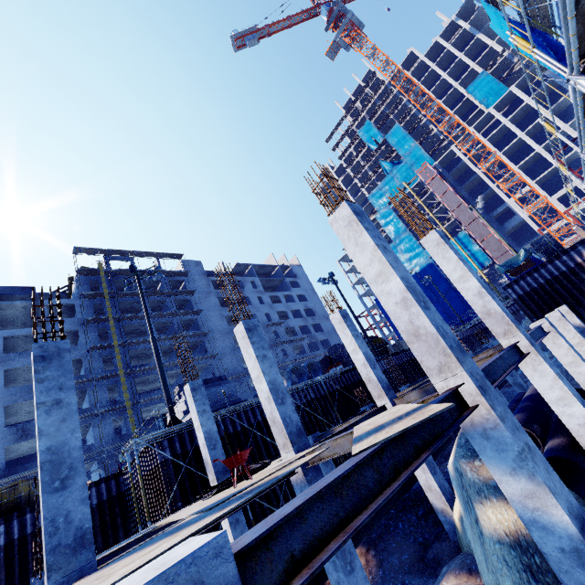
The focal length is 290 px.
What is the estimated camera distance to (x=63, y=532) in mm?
4668

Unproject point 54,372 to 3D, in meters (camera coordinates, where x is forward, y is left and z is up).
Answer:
(5.82, 4.74, -1.59)

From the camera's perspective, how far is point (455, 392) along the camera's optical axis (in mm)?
4707

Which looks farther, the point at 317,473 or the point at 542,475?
the point at 317,473

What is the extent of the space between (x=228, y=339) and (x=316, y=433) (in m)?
37.2

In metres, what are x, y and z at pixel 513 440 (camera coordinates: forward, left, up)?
(4.30, -3.25, -2.17)

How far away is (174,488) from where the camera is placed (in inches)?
534

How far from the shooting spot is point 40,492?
4.92m

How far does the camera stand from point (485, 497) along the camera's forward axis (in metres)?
6.03

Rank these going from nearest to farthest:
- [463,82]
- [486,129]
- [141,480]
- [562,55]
[141,480] → [562,55] → [486,129] → [463,82]

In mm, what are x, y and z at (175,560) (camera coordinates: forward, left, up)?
(1557, 625, -1428)

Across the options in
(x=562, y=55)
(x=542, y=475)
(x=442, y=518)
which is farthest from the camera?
(x=562, y=55)

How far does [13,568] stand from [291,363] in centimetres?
4196

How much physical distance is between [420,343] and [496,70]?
79.1 meters

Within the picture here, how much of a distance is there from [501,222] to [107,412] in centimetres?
7159

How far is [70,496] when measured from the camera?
4945 mm

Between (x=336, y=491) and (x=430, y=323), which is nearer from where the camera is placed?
(x=336, y=491)

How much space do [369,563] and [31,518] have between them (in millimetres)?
18082

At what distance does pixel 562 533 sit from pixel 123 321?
4642 centimetres

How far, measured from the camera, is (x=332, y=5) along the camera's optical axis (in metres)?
65.6

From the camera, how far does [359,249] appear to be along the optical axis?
6109 mm

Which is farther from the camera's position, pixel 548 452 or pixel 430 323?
pixel 548 452

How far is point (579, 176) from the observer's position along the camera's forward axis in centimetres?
4322
